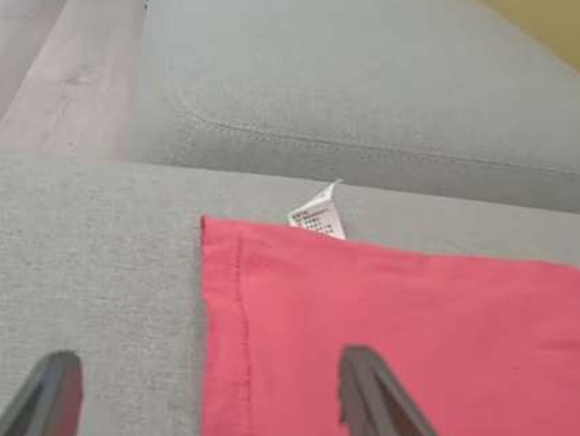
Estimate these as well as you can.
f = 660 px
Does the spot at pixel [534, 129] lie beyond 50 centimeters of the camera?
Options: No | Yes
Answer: Yes
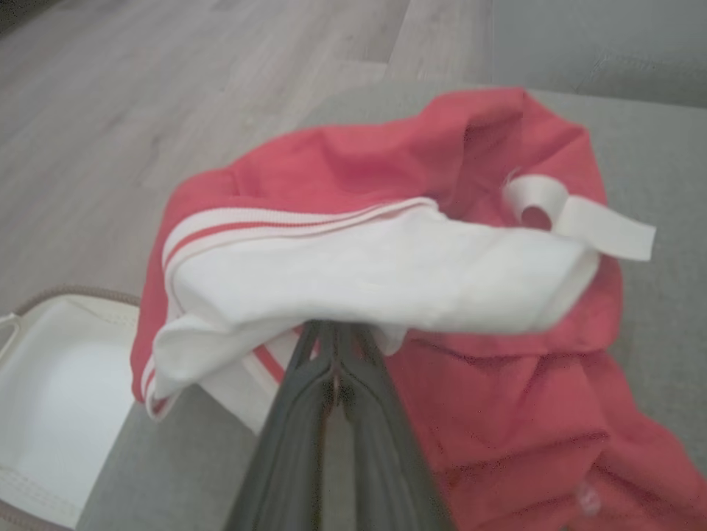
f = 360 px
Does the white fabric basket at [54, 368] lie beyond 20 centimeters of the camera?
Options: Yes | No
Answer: Yes
